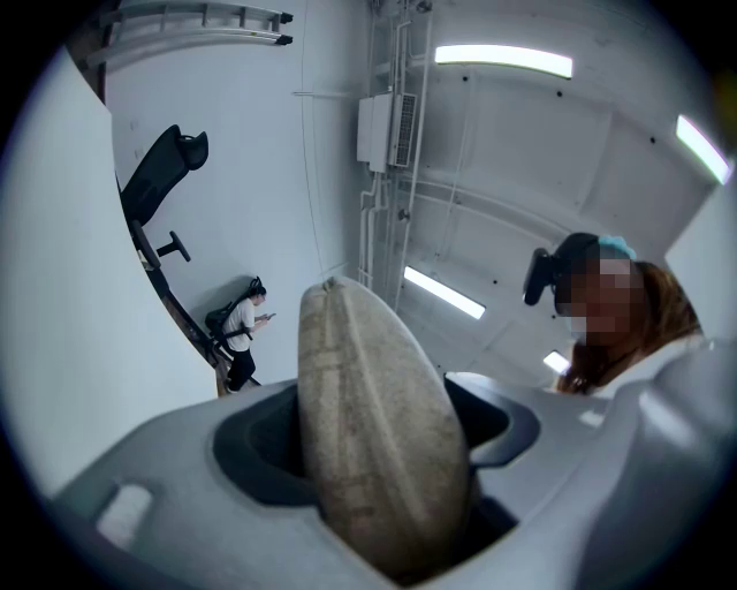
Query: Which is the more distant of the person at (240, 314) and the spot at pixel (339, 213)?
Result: the spot at pixel (339, 213)
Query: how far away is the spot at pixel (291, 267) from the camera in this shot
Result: 7.5 feet
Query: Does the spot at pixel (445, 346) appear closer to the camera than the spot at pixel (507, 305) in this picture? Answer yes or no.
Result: no
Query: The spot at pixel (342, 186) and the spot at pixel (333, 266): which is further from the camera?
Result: the spot at pixel (333, 266)
